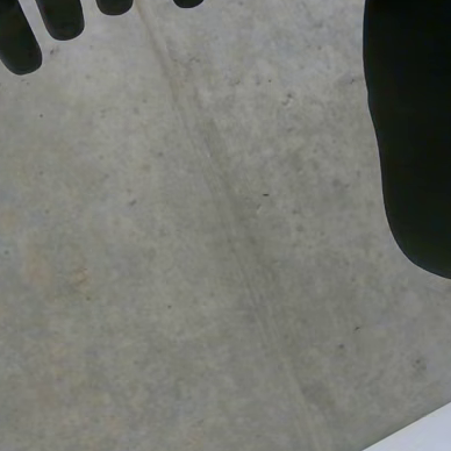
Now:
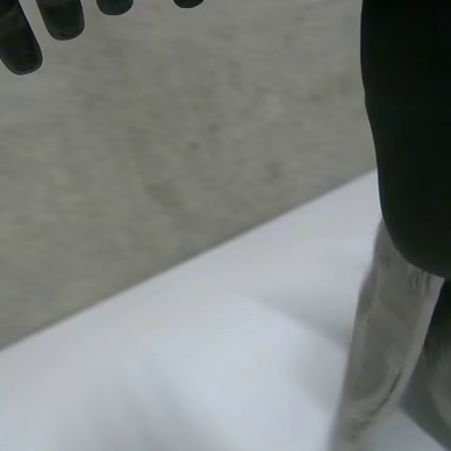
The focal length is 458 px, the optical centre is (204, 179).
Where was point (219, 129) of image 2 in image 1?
[362, 329]
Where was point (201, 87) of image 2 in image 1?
[343, 292]
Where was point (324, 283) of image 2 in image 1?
out of view
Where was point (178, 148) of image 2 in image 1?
[327, 349]
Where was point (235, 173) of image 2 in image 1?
[381, 370]
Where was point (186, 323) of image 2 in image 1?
out of view
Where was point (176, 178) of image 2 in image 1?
[327, 378]
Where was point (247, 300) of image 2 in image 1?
out of view
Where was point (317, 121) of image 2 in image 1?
out of view
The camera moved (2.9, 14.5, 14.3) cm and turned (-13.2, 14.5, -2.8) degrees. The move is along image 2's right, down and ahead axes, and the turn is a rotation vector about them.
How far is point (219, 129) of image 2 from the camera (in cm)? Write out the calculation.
In image 1: (362, 329)
Lens distortion: small
Without the rotation = (362, 329) rotated by (13.2, -14.5, 2.8) degrees = (231, 218)
Parallax in y = 218 - 129 = 89 px
Pixels from centre = 218 - 179 = 39 px
Depth = (focal length · move down - pixels from centre · move ahead) / parallax = (458 · 14.5 - 39 · 14.3) / 89 = (6641 - 557.7) / 89 = 6083.3 / 89 = 68.4 cm
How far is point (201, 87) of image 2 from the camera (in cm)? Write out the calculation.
In image 1: (343, 292)
Lens distortion: small
Without the rotation = (343, 292) rotated by (13.2, -14.5, 2.8) degrees = (218, 185)
Parallax in y = 185 - 87 = 98 px
Pixels from centre = 185 - 179 = 6 px
Depth = (focal length · move down - pixels from centre · move ahead) / parallax = (458 · 14.5 - 6 · 14.3) / 98 = (6641 - 85.8) / 98 = 6555.2 / 98 = 66.9 cm
